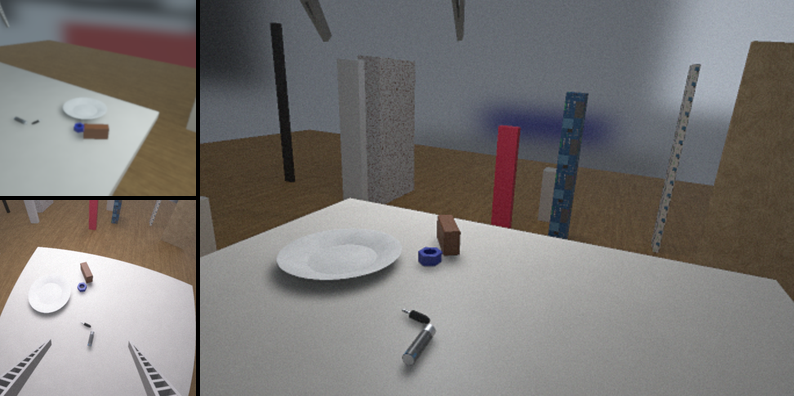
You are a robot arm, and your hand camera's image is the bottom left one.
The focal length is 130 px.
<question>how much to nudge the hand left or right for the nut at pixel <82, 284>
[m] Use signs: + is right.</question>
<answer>-0.053</answer>
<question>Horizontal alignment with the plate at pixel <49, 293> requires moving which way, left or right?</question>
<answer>left</answer>
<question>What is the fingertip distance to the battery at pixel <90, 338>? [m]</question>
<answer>0.289</answer>
